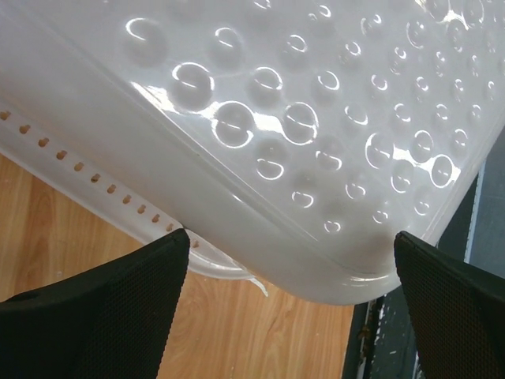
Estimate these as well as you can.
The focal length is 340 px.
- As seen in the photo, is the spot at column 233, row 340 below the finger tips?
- Yes.
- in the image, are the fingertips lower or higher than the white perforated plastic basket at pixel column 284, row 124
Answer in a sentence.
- The fingertips are lower in the image.
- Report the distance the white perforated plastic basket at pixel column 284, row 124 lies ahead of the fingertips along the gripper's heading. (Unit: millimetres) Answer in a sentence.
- To be level with the white perforated plastic basket at pixel column 284, row 124, the gripper must still advance 20 mm.
